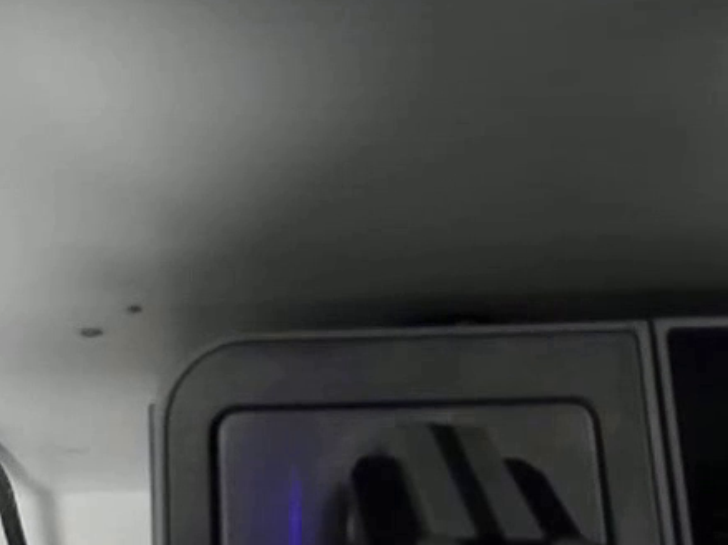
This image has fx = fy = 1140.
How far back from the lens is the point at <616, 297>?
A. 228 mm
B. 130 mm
A
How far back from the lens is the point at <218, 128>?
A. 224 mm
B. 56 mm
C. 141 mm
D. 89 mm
C
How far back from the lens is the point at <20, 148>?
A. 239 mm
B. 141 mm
B
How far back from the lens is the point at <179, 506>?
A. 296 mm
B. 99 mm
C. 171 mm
C
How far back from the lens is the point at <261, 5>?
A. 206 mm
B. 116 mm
B
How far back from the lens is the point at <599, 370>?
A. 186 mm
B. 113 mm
A
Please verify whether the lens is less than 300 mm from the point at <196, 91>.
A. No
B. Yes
B
